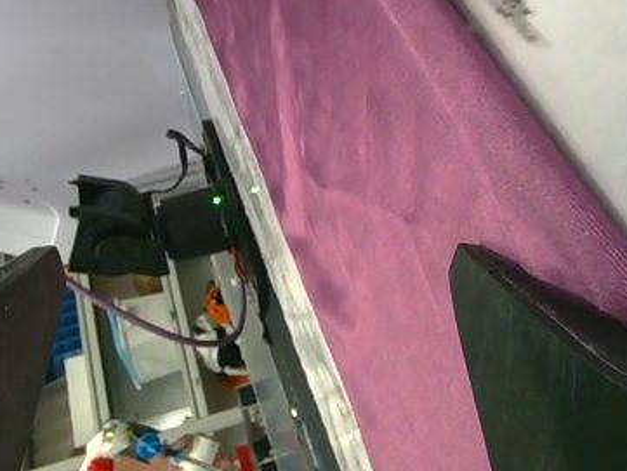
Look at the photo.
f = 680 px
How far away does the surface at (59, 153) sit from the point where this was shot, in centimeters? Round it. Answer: Around 87 centimeters.
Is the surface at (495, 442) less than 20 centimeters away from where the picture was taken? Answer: Yes.
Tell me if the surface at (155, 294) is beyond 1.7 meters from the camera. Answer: Yes.
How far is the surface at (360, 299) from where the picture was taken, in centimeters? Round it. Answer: Around 26 centimeters.
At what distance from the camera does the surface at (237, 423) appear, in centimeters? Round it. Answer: Around 228 centimeters.
